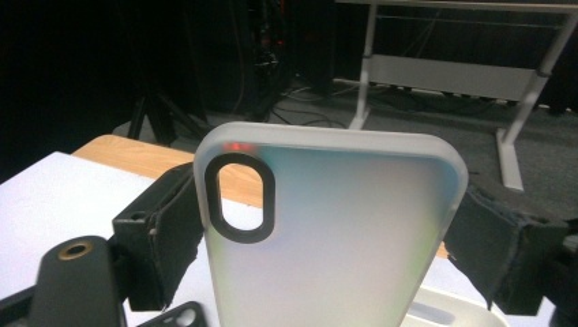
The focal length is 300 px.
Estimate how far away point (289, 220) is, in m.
0.080
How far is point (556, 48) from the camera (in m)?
1.173
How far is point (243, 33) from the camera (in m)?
1.378
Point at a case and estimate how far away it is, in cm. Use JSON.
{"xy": [327, 230], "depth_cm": 8.1}
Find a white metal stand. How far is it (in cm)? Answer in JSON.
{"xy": [450, 67], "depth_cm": 139.9}
